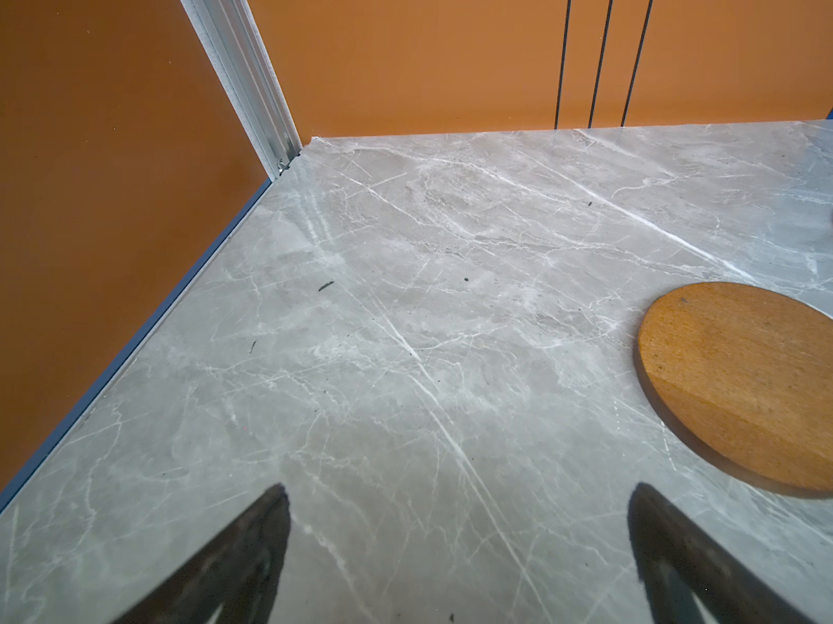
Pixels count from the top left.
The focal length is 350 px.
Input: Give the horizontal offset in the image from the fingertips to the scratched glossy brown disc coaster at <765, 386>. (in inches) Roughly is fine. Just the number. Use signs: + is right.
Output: +6
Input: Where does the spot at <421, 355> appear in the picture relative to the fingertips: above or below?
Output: above
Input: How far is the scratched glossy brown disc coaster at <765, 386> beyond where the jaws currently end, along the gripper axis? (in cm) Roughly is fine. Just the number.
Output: 7
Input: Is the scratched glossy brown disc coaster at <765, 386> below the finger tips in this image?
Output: no
